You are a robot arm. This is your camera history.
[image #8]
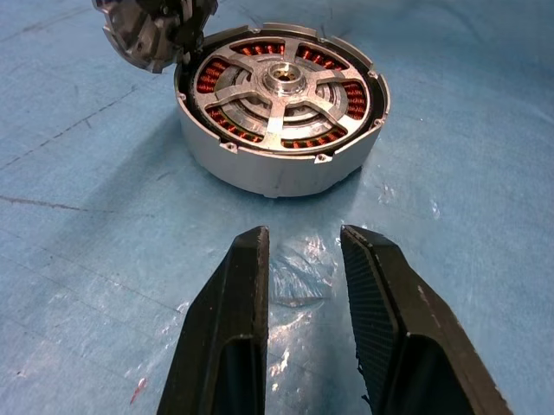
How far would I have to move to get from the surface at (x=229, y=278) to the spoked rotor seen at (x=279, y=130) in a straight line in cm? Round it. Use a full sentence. The estimated distance from the spoked rotor seen at (x=279, y=130) to the surface at (x=229, y=278) is 8 cm.
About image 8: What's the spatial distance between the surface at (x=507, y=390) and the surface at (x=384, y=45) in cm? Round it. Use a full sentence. The 3D distance between the surface at (x=507, y=390) and the surface at (x=384, y=45) comes to 22 cm.
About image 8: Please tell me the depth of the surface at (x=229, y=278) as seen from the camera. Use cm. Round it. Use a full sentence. The distance from the camera to the surface at (x=229, y=278) is 7 cm.
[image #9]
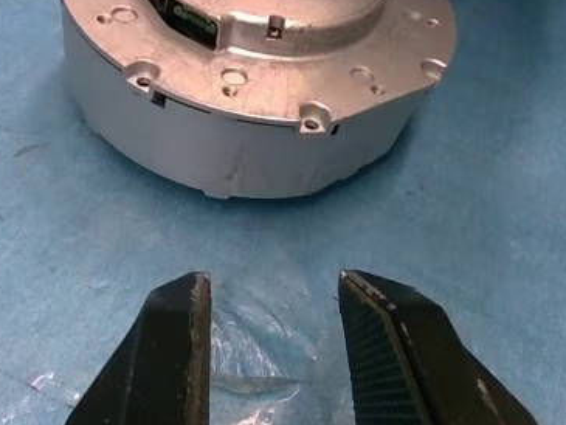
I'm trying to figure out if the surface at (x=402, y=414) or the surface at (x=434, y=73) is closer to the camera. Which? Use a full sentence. Between the surface at (x=402, y=414) and the surface at (x=434, y=73), the one more in the foreground is the surface at (x=402, y=414).
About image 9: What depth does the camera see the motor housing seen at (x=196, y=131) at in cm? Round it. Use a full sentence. The motor housing seen at (x=196, y=131) is at a depth of 13 cm.
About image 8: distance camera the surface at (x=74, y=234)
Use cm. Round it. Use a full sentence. The camera sees the surface at (x=74, y=234) at a depth of 13 cm.
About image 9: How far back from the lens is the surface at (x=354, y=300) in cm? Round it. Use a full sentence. Measured from the camera, the surface at (x=354, y=300) is 9 cm away.
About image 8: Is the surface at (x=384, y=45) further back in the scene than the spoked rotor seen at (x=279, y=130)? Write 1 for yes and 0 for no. 1
